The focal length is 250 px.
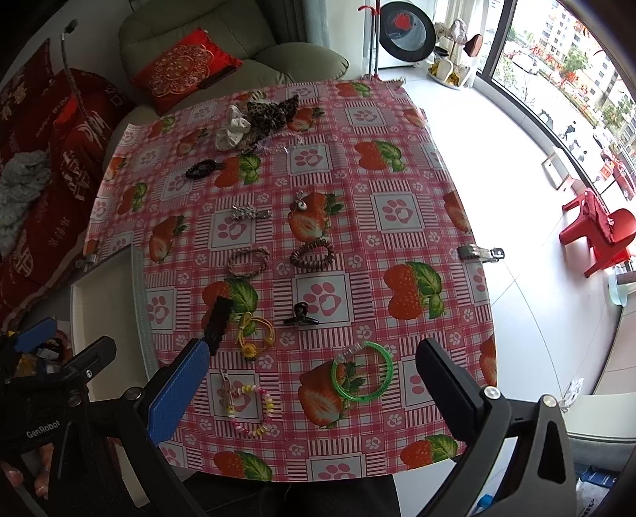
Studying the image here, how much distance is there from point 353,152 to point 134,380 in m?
0.528

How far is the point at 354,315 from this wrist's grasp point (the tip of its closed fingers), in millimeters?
182

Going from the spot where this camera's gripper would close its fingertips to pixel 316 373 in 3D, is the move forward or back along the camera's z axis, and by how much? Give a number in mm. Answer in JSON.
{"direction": "forward", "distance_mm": 153}

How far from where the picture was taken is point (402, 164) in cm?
37.6

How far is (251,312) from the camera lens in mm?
312

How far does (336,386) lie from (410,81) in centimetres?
209.3

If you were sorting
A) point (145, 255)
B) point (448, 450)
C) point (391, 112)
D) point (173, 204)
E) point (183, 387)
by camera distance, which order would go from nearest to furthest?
point (183, 387)
point (448, 450)
point (145, 255)
point (173, 204)
point (391, 112)

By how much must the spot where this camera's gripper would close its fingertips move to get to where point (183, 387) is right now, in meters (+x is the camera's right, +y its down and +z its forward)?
(-0.055, 0.012, -0.044)

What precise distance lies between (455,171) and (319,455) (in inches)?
53.20

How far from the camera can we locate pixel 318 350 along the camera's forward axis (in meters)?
0.291

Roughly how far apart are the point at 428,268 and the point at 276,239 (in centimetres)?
21.9

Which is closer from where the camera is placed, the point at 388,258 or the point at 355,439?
the point at 355,439

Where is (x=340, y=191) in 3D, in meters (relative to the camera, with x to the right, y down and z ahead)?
(0.044, -0.122, 0.361)

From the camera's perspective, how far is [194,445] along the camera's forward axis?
0.839 feet

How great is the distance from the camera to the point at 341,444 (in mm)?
250

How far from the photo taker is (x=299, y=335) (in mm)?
299

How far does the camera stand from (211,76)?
0.697 m

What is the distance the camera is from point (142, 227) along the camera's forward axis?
37.5 cm

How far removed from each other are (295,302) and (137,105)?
1.207 metres

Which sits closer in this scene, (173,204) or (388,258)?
(388,258)

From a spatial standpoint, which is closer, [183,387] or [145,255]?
[183,387]

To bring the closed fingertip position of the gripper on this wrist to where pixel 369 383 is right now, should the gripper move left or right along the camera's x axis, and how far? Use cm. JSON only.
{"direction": "right", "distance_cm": 7.1}

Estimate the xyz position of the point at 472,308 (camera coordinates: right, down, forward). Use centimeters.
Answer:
(23.0, 5.2, 29.3)

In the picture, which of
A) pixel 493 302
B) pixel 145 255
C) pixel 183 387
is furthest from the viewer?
pixel 493 302

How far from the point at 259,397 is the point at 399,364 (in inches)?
7.16

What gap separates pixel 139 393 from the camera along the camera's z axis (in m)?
0.064

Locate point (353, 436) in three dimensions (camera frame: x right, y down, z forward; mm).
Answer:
(53, 206, 252)
